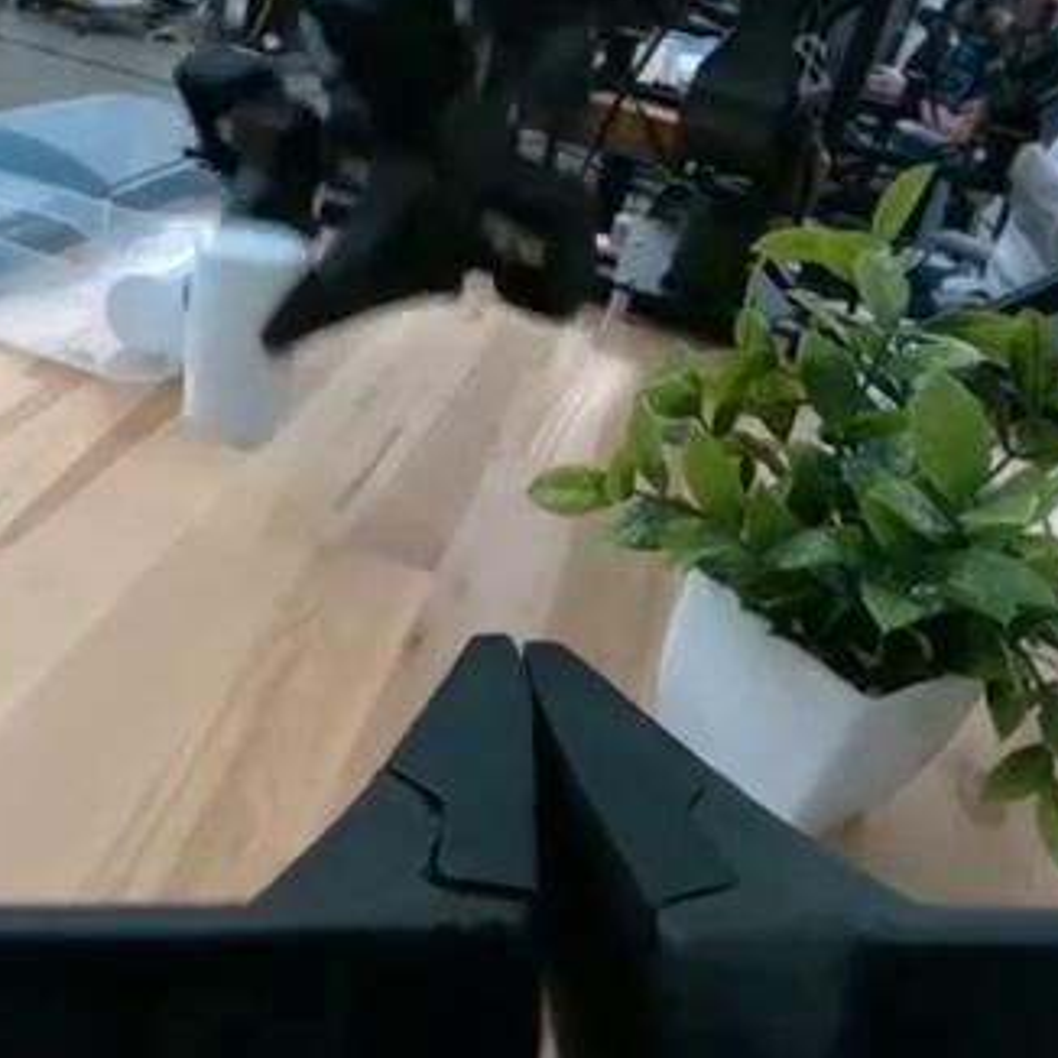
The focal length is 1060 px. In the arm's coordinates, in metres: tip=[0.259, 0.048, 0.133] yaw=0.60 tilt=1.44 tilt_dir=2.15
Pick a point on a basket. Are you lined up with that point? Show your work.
Basket: pixel (56, 215)
Where the gripper would land if it went straight down: below the image
Offset right in the image ≈ -0.170 m
Offset up in the image ≈ 0.379 m
Image right, in the arm's axes = (cos(yaw), sin(yaw)) = (cos(0.60), sin(0.60)) = (0.825, 0.565)
Image up, in the arm's axes = (-sin(yaw), cos(yaw)) = (-0.565, 0.825)
Move = offset right × image right + offset up × image up = -0.170 × (0.825, 0.565) + 0.379 × (-0.565, 0.825) = (-0.354, 0.217) m
New position = tip + move = (0.259, 0.048) + (-0.354, 0.217) = (-0.095, 0.265) m
Distance to move = √((-0.354)² + 0.217²) = 0.415 m
Lined up (within 0.02 m)? 0.415 ≥ 0.02, so no
